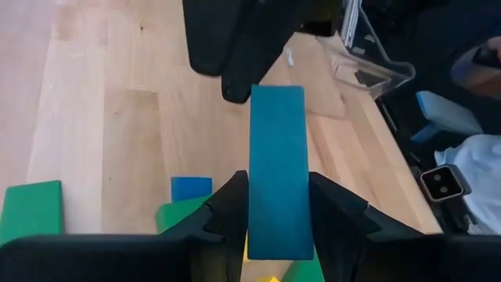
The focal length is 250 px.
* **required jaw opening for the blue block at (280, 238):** 22mm
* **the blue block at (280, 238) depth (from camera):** 91mm
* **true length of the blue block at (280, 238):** 66mm
